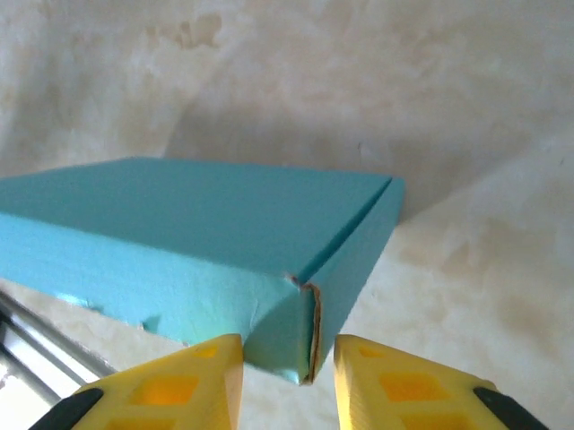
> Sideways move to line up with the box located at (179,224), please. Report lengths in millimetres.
left by 36
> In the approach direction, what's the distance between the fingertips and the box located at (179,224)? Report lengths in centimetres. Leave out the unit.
3.6
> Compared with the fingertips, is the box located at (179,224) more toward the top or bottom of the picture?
top
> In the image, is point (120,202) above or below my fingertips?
above
